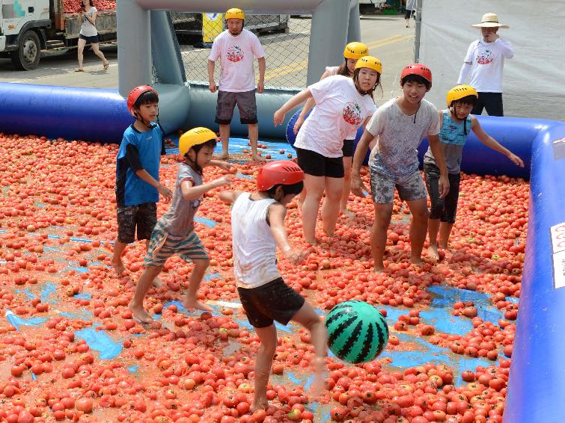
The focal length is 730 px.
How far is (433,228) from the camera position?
7561 millimetres

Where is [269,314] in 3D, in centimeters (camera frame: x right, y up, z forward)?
(-8, -65, 459)

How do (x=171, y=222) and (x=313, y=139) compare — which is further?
(x=313, y=139)

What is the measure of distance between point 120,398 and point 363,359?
1.63 m

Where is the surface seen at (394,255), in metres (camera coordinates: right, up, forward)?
(1.16, -0.46, 7.61)

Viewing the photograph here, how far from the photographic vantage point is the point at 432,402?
488cm

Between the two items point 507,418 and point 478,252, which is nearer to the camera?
point 507,418

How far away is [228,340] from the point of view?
18.9 ft

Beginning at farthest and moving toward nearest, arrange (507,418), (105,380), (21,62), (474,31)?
(21,62), (474,31), (105,380), (507,418)

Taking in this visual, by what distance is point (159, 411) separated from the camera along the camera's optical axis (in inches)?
185

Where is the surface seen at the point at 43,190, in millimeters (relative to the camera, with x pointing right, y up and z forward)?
(-3044, 271, 9308)

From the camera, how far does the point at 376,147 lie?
6.88 metres

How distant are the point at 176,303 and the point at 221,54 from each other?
18.2 ft

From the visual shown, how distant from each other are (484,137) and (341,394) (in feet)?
11.6

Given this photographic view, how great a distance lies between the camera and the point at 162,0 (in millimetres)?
11143

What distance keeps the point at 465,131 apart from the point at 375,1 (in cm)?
3749

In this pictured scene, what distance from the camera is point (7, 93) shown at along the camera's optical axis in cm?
1197

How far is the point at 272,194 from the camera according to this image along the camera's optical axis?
4539 mm

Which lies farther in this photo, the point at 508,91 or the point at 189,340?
the point at 508,91

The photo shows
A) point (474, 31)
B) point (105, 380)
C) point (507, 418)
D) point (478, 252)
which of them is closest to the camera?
point (507, 418)

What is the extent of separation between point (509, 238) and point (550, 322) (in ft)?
14.0

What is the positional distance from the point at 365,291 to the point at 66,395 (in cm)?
290

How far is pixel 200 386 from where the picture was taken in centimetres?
513
